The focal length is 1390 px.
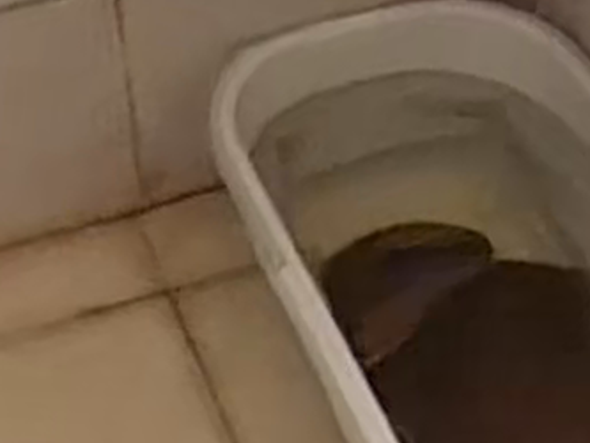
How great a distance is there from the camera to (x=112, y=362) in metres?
0.893

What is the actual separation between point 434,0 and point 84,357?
1.040 feet

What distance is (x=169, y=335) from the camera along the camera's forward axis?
903mm

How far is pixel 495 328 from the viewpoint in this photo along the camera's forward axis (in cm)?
89.1

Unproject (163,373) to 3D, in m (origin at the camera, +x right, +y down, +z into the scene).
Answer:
(-0.082, 0.096, 0.883)

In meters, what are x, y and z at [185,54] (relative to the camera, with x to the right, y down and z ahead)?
(-0.068, -0.104, 0.900)

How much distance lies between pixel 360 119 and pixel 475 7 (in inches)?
4.03

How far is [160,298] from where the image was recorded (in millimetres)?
931

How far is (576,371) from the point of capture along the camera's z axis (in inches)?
34.04

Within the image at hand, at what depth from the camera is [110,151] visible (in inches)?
37.24

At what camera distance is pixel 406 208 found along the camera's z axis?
90.6 centimetres

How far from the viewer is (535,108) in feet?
2.860

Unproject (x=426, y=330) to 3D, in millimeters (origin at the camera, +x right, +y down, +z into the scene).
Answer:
(86, 71, 907)

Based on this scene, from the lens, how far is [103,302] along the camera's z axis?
3.067 ft
